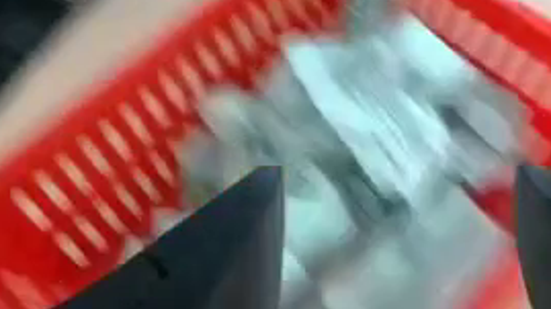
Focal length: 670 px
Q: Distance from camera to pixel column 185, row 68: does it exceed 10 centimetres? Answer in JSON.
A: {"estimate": true}
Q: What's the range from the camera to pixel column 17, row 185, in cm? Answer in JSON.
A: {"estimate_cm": 17.8}
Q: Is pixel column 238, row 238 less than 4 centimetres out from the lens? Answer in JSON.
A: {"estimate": false}
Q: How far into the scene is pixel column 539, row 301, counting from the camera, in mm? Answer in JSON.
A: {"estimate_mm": 96}
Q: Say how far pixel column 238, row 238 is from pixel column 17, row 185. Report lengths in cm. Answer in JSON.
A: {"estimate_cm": 11.4}
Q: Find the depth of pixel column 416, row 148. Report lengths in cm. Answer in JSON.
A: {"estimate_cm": 18.8}
